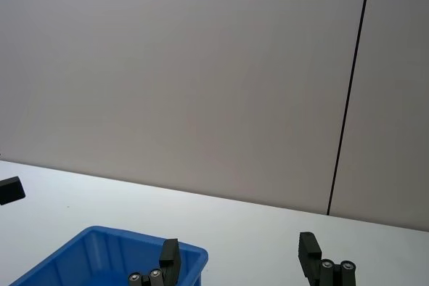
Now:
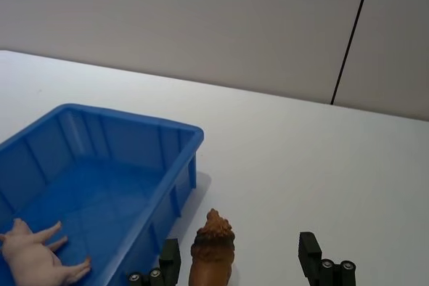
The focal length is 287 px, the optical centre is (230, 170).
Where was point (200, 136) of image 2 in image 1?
[205, 258]
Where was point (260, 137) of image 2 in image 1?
[261, 250]
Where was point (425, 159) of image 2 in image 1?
[419, 270]
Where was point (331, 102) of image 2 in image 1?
[327, 213]
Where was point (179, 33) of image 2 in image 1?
[191, 155]
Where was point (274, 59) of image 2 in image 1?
[272, 176]
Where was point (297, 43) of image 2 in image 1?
[291, 164]
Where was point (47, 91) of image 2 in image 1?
[74, 205]
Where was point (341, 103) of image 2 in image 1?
[336, 213]
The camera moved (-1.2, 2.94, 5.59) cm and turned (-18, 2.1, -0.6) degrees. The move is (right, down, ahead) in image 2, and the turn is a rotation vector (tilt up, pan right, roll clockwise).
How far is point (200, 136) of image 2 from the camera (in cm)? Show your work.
Match in image 1: (205, 258)
Lens distortion: small
With the camera's turn undone = (205, 258) rotated by (18, -2.1, 0.6) degrees = (195, 165)
Parallax in y = 165 − 136 = 29 px
Pixels from centre = 165 − 170 = -5 px
Depth = (focal length × move down − pixels from centre × move ahead) / parallax = (287 × 2.94 − (-5) × 5.59) / 29 = (843.78 − (-27.95)) / 29 = 871.73 / 29 = 30.1 cm
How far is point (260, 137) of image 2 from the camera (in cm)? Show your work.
Match in image 1: (261, 250)
Lens distortion: small
With the camera's turn undone = (261, 250) rotated by (18, -2.1, 0.6) degrees = (249, 158)
Parallax in y = 158 − 137 = 21 px
Pixels from centre = 158 − 170 = -12 px
Depth = (focal length × move down − pixels from centre × move ahead) / parallax = (287 × 2.94 − (-12) × 5.59) / 21 = (843.78 − (-67.08)) / 21 = 910.86 / 21 = 43.4 cm
